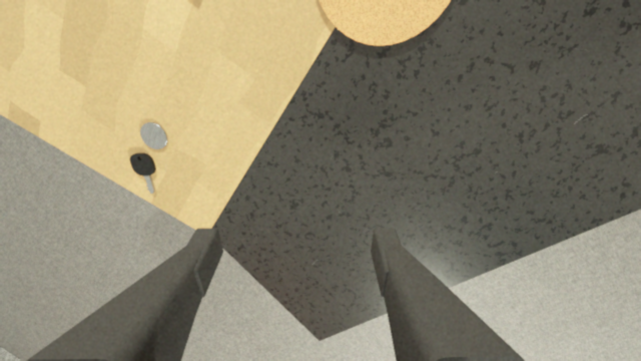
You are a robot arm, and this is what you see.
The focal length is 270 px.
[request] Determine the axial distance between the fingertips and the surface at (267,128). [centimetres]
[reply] 11.8 cm along the approach axis.
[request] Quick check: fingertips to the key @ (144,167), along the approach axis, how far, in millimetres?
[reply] 124 mm forward.
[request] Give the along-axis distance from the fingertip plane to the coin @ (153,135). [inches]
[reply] 5.0 in.
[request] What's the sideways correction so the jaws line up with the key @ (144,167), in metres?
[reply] From here, 0.146 m left.
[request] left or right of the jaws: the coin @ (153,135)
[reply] Left!
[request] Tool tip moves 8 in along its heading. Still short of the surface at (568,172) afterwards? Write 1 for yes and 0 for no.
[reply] 0
